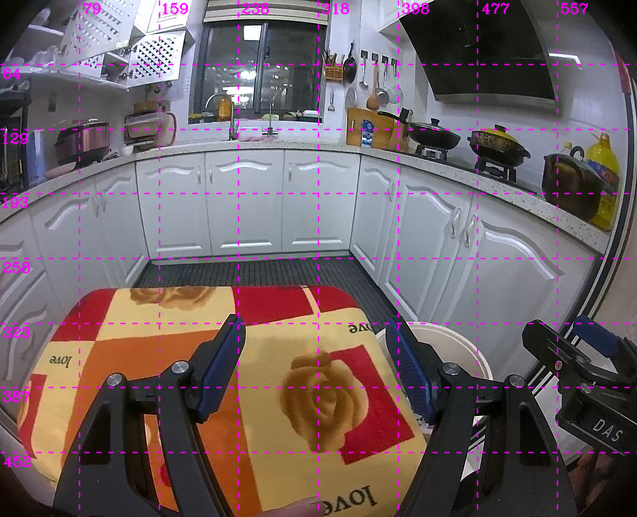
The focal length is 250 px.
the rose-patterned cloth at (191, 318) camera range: 35 cm.
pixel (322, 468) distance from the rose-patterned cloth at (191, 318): 29 cm.
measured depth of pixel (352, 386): 27 cm.
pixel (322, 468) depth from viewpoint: 18 cm.
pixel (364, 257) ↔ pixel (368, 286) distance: 18 cm.
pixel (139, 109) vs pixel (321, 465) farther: Pixel (139, 109).
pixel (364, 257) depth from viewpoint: 147 cm.
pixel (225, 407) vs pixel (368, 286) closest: Pixel (225, 407).
